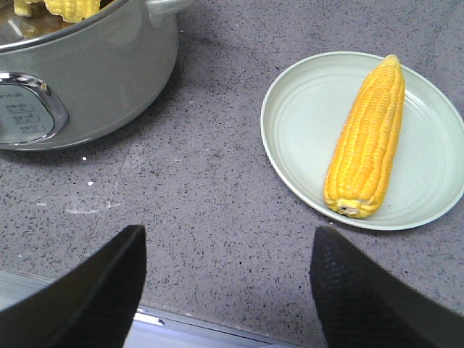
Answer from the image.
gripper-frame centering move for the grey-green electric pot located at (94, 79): Left by 10.1 centimeters and up by 3.3 centimeters.
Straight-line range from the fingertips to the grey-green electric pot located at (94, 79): 20.3 centimeters.
